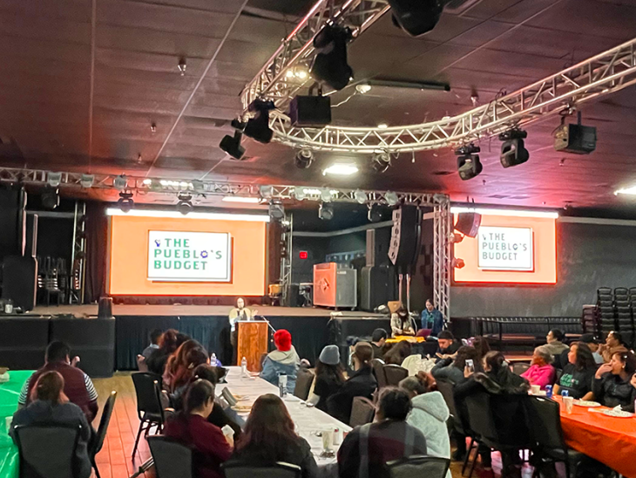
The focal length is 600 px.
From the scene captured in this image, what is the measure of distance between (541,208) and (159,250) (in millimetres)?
9766

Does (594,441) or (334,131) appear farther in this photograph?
(334,131)

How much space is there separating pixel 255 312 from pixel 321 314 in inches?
78.7

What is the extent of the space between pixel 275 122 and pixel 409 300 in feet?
25.9

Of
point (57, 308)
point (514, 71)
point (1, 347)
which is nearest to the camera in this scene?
point (514, 71)

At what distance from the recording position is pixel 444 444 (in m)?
3.61

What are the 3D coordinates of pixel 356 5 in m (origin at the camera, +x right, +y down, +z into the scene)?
(0.26, -1.63, 4.28)

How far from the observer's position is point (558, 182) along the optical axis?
12.2m

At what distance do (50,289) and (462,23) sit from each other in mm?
12866

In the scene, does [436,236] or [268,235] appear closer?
[436,236]

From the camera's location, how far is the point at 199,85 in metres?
6.27

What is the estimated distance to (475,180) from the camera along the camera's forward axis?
12082 millimetres

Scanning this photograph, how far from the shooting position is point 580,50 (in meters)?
5.66

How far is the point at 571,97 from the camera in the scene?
604 cm

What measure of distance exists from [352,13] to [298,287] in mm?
13957

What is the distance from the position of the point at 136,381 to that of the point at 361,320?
25.7 ft

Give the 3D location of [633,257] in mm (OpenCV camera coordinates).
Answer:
(8706, 546, 17495)

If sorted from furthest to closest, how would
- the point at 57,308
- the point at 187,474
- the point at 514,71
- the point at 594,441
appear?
the point at 57,308 → the point at 514,71 → the point at 594,441 → the point at 187,474

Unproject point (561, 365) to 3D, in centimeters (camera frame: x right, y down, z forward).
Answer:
(285, 150, 732)

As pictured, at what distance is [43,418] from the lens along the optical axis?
330cm

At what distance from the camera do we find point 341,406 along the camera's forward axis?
15.5 feet

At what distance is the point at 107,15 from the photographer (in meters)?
4.59

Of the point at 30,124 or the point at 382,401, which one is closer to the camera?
the point at 382,401
